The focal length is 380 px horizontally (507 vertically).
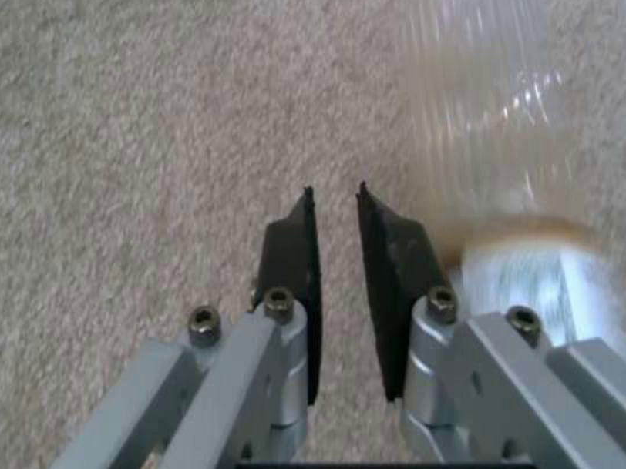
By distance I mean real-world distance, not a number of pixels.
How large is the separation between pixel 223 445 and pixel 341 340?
105 millimetres

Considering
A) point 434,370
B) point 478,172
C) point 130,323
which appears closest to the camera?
point 434,370

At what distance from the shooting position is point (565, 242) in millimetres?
171

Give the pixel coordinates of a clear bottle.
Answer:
[499, 134]

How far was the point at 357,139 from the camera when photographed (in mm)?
180

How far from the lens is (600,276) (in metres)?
0.174

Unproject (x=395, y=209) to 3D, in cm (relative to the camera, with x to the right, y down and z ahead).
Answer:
(3.7, -0.9, 17.2)

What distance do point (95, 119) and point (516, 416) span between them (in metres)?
0.180

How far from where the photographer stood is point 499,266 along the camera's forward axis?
0.541 feet

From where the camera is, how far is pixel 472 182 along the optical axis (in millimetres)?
181

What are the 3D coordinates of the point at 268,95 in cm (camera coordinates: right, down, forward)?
(-2.1, -5.0, 18.0)

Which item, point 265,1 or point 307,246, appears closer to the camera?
point 307,246

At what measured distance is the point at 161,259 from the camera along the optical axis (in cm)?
15.6

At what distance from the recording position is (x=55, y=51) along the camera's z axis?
17.4 cm

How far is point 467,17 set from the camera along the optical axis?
20.4 cm

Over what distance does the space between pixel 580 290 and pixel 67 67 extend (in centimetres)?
24.3

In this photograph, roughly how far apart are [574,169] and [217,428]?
0.655ft

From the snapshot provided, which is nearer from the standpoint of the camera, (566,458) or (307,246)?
(566,458)
